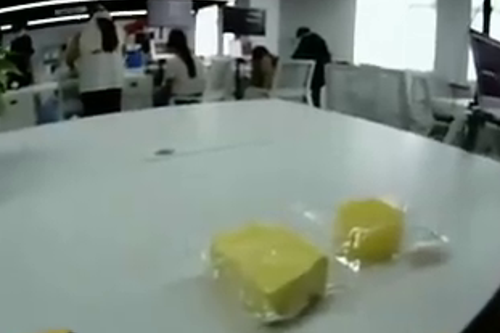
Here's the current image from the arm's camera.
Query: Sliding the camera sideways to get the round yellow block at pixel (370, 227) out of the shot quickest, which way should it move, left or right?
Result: left
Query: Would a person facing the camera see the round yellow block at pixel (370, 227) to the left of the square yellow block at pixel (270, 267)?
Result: yes
